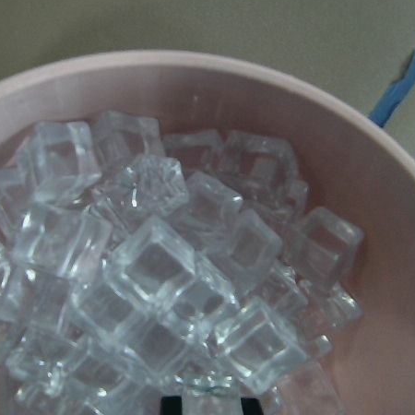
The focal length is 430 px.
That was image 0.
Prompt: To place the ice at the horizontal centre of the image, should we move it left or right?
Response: left

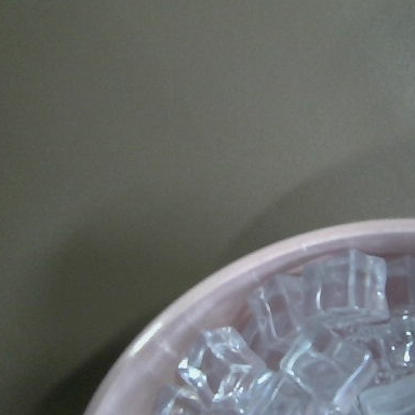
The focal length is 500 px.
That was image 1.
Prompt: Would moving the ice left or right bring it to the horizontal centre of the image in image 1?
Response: left

